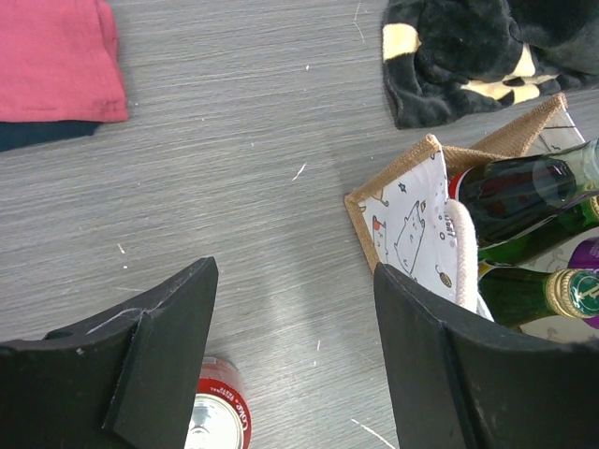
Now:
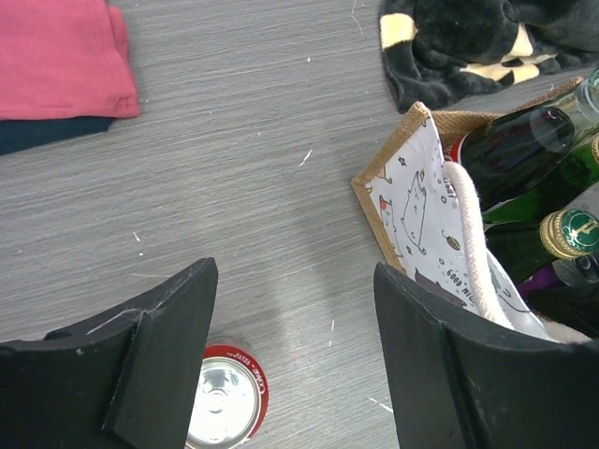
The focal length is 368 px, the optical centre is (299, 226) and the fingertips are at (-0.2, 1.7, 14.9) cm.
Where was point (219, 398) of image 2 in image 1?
[200, 435]
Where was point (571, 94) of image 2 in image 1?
[577, 153]
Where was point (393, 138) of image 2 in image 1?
[397, 165]
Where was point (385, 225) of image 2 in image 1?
[376, 246]
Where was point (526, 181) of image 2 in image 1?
[523, 228]
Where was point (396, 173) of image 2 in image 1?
[394, 197]
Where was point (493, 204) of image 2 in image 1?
[488, 244]
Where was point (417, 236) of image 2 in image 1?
[410, 264]
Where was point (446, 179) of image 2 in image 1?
[448, 216]
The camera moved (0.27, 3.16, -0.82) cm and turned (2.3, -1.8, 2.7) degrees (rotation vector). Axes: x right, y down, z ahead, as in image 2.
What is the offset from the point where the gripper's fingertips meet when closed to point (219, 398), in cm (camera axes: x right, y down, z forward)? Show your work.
Match in image 1: (200, 435)
Lens distortion: small
Without the rotation = (200, 435) rotated by (-2.3, 1.8, -2.7) degrees = (220, 458)
Parallax in y = 458 - 398 = 60 px
Pixels from centre = 458 - 226 = 232 px
Depth = (focal length * move down - pixels from centre * move ahead) / parallax = (368 * 3.16 - 232 * (-0.82)) / 60 = (1162.88 - (-190.24)) / 60 = 1353.12 / 60 = 22.6 cm
Right of the camera = (x - centre x) * depth / focal length = (219 - 299) * 22.6 / 368 = -4.9 cm
Down from the camera = (y - centre y) * depth / focal length = (398 - 226) * 22.6 / 368 = 10.6 cm
Offset = (right, down, depth) - fingertips = (-4.9, 10.6, 22.6) - (-0.2, 1.7, 14.9) = (-4.7, 8.9, 7.7) cm
Between the fingers? no
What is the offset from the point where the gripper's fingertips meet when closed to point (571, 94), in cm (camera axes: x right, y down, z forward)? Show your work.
Match in image 1: (577, 153)
Lens distortion: small
Without the rotation = (577, 153) rotated by (-2.3, 1.8, -2.7) degrees = (590, 153)
Parallax in y = 153 - 94 = 59 px
Pixels from centre = 153 - 226 = -73 px
Depth = (focal length * move down - pixels from centre * move ahead) / parallax = (368 * 3.16 - (-73) * (-0.82)) / 59 = (1162.88 - 59.86) / 59 = 1103.02 / 59 = 18.7 cm
Right of the camera: about 14.0 cm
Down from the camera: about -6.7 cm
Offset = (right, down, depth) - fingertips = (14.0, -6.7, 18.7) - (-0.2, 1.7, 14.9) = (14.2, -8.4, 3.8) cm
Between the fingers? no
